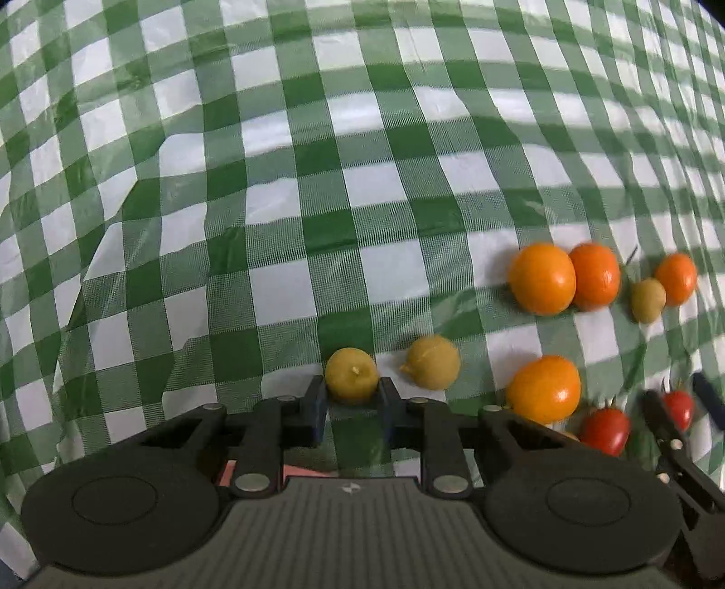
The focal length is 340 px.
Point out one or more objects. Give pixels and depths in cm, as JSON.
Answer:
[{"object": "small yellow fruit", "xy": [351, 373], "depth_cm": 14.1}]

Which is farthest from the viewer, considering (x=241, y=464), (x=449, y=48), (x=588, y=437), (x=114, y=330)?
(x=449, y=48)

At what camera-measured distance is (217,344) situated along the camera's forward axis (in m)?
0.17

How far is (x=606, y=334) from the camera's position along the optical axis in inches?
6.46

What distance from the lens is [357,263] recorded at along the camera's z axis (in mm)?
178

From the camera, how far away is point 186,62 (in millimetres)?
176

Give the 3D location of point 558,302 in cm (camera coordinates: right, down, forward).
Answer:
(10.6, 0.0, 15.2)

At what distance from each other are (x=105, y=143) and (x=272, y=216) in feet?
0.49

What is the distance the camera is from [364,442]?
0.16 metres

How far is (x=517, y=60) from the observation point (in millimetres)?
193

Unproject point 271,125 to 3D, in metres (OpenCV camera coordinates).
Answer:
(-0.055, -0.120, 0.201)

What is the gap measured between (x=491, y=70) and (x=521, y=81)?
2.6 cm

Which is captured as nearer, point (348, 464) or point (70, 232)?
point (348, 464)

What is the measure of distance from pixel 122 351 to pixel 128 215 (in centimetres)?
8.6

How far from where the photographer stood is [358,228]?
0.599ft

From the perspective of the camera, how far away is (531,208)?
181 millimetres

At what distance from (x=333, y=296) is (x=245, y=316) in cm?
4.8
